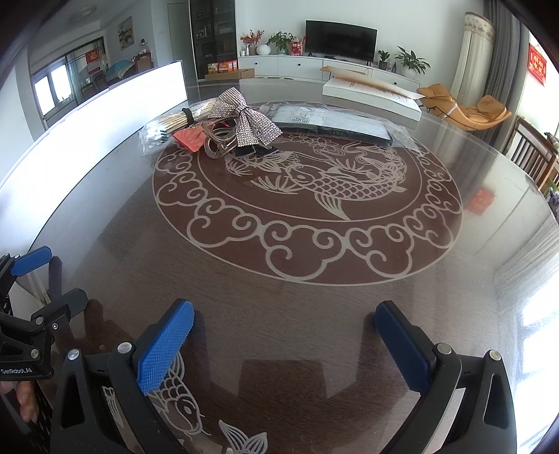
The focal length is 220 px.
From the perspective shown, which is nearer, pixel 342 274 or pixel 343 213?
pixel 342 274

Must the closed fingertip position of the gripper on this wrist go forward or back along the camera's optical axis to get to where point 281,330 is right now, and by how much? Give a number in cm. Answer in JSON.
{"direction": "back", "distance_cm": 1.9}

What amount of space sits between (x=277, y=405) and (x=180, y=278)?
0.10m

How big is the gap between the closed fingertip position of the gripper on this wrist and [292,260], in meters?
0.03

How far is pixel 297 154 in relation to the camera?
211 millimetres

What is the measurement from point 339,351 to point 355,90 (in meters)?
0.44

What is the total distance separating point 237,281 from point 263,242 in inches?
1.29

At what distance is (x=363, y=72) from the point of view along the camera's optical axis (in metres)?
1.87

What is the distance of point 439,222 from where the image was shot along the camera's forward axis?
0.16 m

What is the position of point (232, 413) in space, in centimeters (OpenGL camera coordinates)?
(-2.6, -8.8, -8.1)

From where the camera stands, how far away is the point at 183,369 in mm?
94

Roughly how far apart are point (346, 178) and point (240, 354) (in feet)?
0.55

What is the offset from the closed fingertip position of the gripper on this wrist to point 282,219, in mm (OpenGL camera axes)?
(-1, 52, -28)

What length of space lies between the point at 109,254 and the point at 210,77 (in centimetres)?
324.7

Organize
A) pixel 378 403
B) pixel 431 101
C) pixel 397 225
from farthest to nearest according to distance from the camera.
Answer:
pixel 431 101
pixel 397 225
pixel 378 403

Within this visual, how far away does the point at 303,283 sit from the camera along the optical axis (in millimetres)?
127

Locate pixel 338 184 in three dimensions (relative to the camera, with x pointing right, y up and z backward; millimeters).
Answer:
(49, 49, -182)

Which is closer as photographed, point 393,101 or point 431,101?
point 393,101

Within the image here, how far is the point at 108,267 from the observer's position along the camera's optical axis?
0.13 meters

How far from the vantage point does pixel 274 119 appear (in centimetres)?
24.6

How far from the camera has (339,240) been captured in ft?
0.48

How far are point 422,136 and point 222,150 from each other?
0.32 metres

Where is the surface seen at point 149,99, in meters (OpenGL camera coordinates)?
(-0.252, 0.266, -0.281)

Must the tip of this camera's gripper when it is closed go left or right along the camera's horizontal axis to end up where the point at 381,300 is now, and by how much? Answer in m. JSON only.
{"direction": "right", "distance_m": 0.059}

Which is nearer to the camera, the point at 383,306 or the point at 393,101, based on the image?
the point at 383,306

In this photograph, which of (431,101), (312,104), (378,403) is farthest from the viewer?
(431,101)

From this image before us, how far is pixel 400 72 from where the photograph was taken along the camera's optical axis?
68.54 inches
